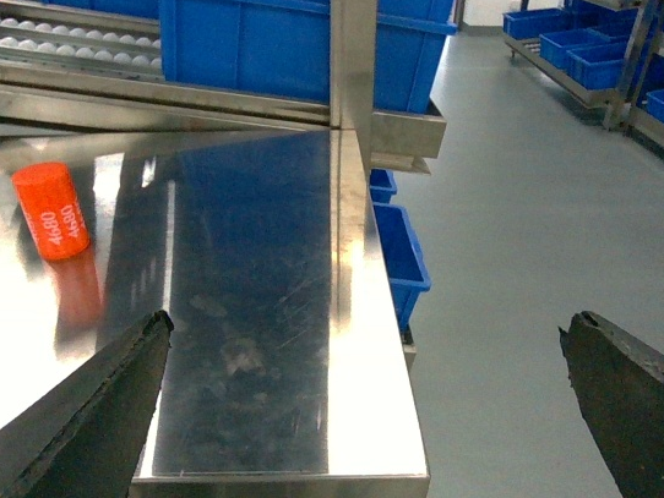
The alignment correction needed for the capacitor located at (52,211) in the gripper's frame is 25.8 centimeters left and 15.3 centimeters down.
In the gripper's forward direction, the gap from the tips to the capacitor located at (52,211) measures 31.0 centimeters.
